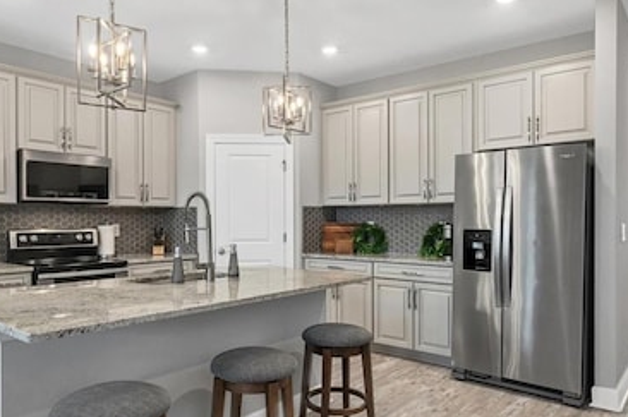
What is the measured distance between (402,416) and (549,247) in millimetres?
1537

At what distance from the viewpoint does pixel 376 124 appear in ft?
16.8

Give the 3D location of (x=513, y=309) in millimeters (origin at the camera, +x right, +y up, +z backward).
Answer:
(1453, -740, -3713)

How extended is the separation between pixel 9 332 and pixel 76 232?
3.30 metres

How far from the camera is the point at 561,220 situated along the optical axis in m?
3.51

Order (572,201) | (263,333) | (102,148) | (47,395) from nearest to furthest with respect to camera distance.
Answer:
(47,395)
(263,333)
(572,201)
(102,148)

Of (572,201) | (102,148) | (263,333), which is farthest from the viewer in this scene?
(102,148)

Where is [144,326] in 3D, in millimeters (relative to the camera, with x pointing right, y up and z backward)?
(-777, -545, -2318)

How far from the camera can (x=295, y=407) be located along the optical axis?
127 inches

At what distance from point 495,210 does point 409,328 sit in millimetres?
1375

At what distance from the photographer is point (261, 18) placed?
3.87m

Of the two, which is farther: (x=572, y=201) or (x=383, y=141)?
(x=383, y=141)

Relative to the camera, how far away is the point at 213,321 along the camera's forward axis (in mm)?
2627

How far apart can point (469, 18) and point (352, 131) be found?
1723 millimetres

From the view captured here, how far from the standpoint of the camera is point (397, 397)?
3627mm

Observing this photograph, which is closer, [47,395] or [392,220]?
[47,395]

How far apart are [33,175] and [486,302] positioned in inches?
147

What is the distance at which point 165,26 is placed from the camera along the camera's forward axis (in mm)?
4018

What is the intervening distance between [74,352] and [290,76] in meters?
3.77

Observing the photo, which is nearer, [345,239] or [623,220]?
[623,220]

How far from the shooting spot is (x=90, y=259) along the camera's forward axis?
4368 millimetres

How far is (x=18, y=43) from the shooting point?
4.35m

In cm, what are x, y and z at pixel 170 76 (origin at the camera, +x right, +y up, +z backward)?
(-151, 138, -538)
